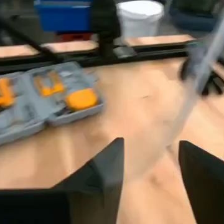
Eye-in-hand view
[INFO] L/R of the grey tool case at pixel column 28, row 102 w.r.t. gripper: Left.
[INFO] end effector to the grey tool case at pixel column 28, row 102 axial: 294 millimetres.
